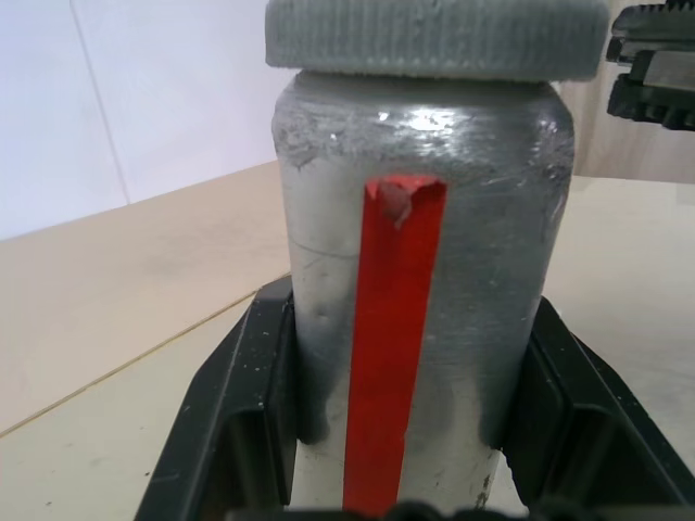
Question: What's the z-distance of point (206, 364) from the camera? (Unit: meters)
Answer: 0.065

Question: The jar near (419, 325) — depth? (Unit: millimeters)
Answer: 59

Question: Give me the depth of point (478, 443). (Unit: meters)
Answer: 0.073

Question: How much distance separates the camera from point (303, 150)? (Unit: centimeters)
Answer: 6.0

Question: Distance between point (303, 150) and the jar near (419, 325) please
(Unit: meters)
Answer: 0.029

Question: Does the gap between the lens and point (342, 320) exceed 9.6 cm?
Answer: No.

